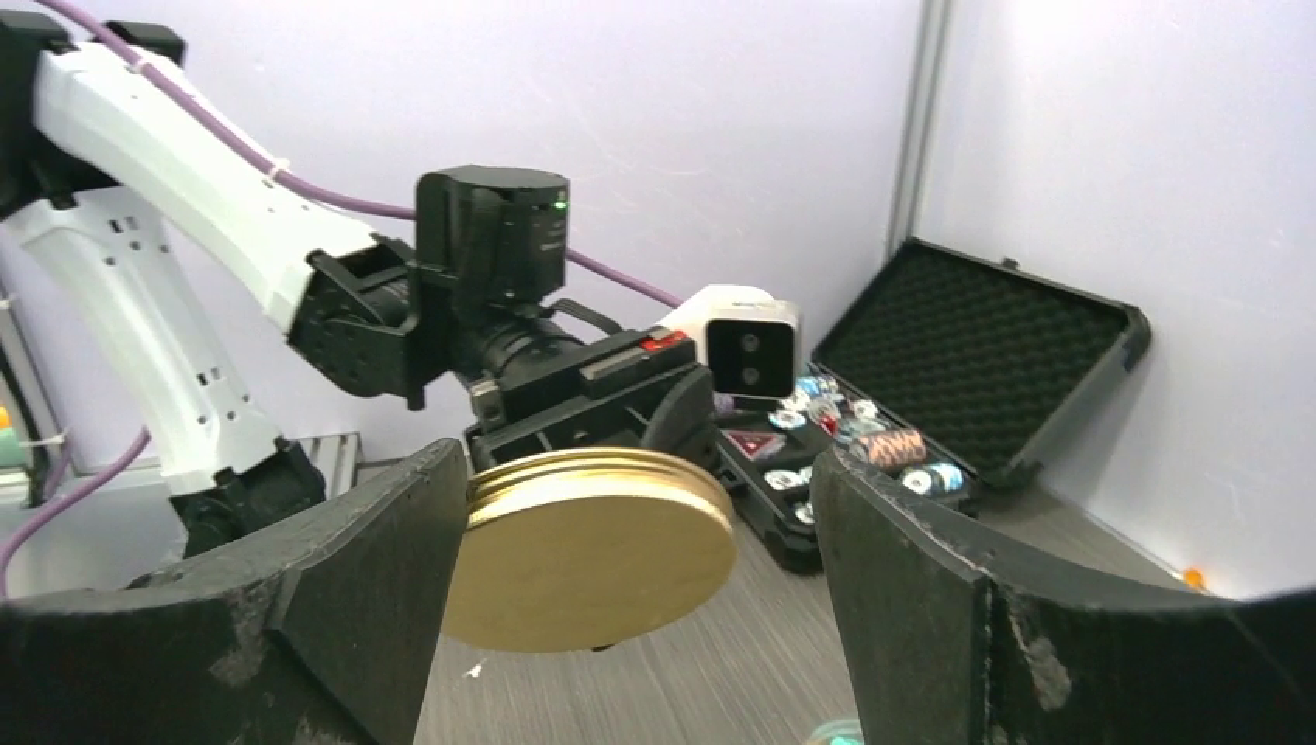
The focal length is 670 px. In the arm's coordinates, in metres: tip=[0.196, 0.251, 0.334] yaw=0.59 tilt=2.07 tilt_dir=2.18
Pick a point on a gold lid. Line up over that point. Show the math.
Gold lid: at (596, 554)
Where the gripper would land: (635, 484)
Gap right in the image ≈ -0.009 m
Gap up in the image ≈ 0.003 m
Image right, in the arm's axes = (cos(yaw), sin(yaw)) = (cos(0.59), sin(0.59)) = (0.831, 0.556)
Image up, in the arm's axes = (-sin(yaw), cos(yaw)) = (-0.556, 0.831)
Move = gap right × image right + gap up × image up = -0.009 × (0.831, 0.556) + 0.003 × (-0.556, 0.831) = (-0.009, -0.003) m
New position = tip + move = (0.196, 0.251) + (-0.009, -0.003) = (0.187, 0.248) m
Length of the move = √((-0.009)² + (-0.003)²) = 0.009 m
Already lined up (within 0.02 m)? 0.009 < 0.02, so yes
